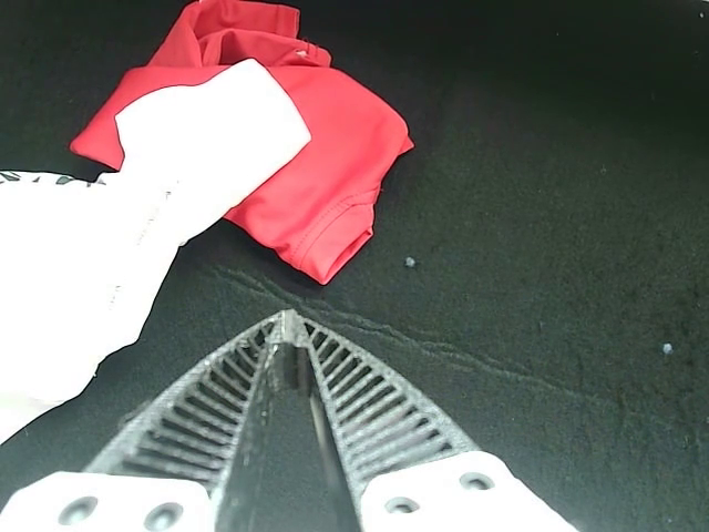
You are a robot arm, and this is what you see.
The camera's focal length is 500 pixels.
point column 59, row 155/the red shirt @ column 320, row 166 closer to camera = red shirt @ column 320, row 166
point column 579, row 60 camera depth (centimetres) = 35.7
camera-nearest of point column 165, row 311 and point column 533, row 259 = point column 533, row 259
sensor-to-point column 424, row 242 distance (centimetres) = 35.5
range to point column 441, row 186 (centimetres) = 36.3
point-to-point distance point column 59, row 155–the red shirt @ column 320, row 166 (centimetres) = 28.0
point column 387, row 471 depth value (centimetres) = 8.3
